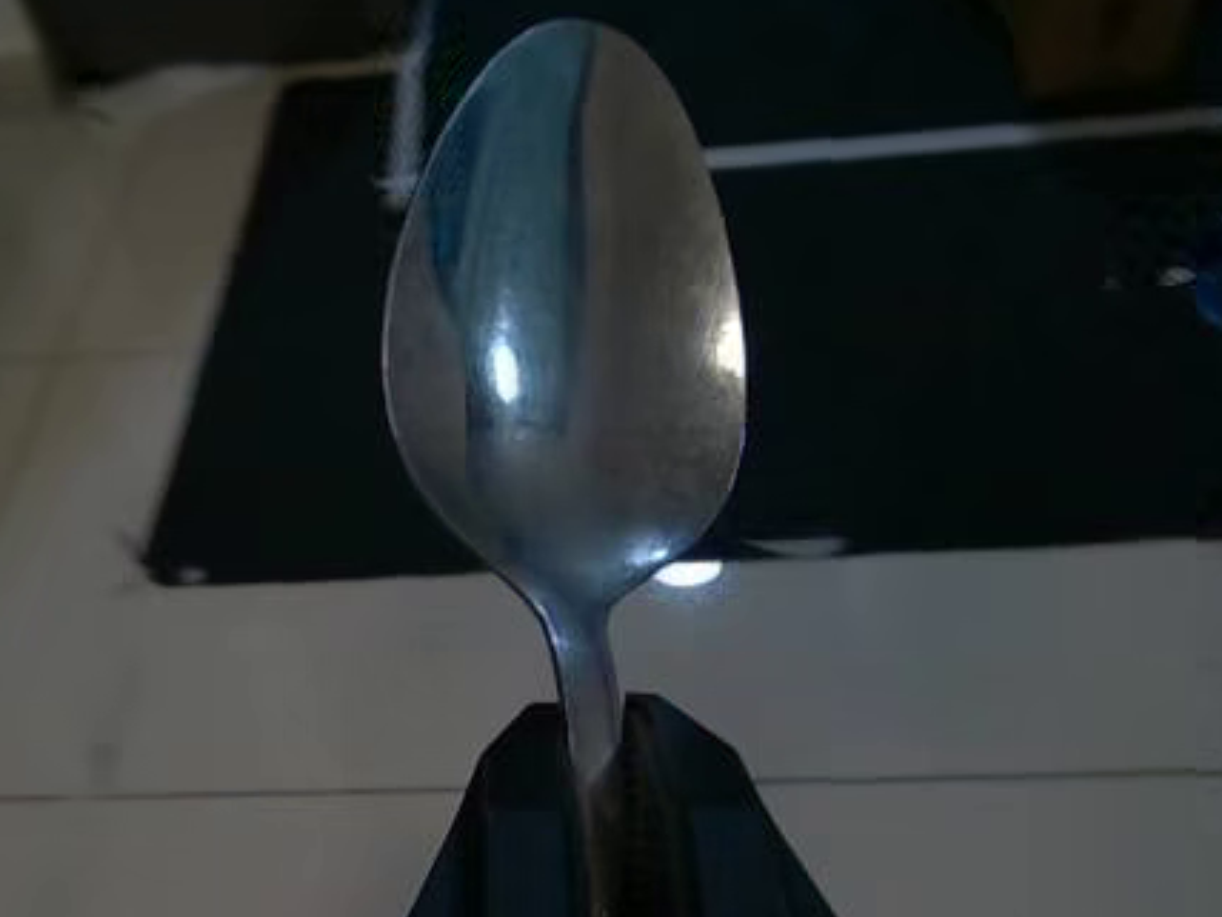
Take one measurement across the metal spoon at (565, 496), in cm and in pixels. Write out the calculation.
Real size ~ 3.1 cm
Edges: (438, 509), (731, 480)
Apparent size = sqrt((731 - 438)**2 + (509 - 480)**2) = 294 px
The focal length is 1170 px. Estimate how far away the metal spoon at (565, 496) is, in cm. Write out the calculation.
Distance from the camera = focal length * real size / apparent size = 1170 * 3.1 / 294 = 12.3 cm
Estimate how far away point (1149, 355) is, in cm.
104.4
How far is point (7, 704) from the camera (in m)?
0.98
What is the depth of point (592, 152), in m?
0.12
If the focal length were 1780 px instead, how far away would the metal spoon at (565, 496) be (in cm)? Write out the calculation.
Distance from the camera = focal length * real size / apparent size = 1780 * 3.1 / 294 = 18.8 cm
